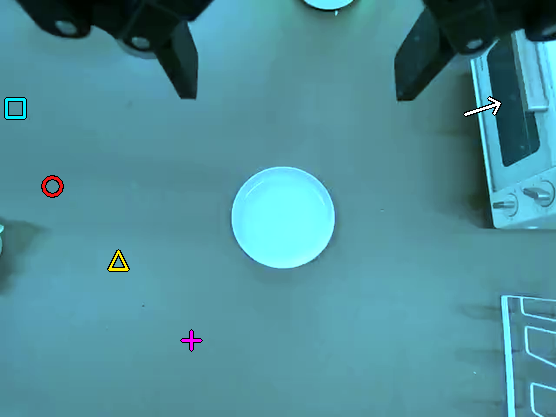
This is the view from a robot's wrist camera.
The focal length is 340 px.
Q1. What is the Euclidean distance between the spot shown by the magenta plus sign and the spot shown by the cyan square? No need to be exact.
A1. Roughly 0.59 m.

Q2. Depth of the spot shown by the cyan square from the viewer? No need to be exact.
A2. Roughly 0.68 m.

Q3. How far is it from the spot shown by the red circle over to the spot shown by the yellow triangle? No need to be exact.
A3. Roughly 0.20 m.

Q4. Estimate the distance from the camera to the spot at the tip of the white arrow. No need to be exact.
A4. Roughly 0.58 m.

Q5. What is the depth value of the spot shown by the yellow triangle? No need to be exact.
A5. Roughly 0.61 m.

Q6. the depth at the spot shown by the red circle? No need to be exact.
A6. Roughly 0.65 m.

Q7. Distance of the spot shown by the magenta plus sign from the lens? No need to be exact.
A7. Roughly 0.58 m.

